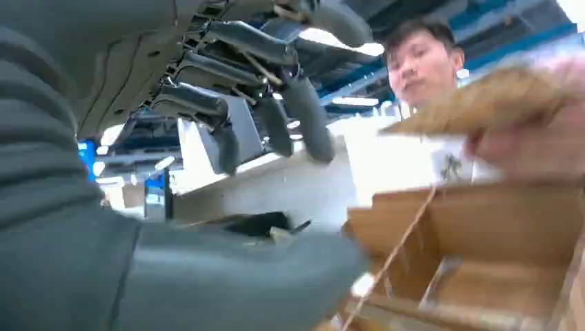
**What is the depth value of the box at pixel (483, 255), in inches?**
Approx. 8.9 in

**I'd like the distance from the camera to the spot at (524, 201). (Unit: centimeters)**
Approx. 19.9 cm

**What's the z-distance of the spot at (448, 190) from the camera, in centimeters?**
Approx. 26.3 cm

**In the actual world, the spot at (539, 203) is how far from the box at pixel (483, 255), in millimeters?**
Approx. 57 mm

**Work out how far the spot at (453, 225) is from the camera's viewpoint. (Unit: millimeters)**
Approx. 236 mm

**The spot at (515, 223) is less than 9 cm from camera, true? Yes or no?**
No

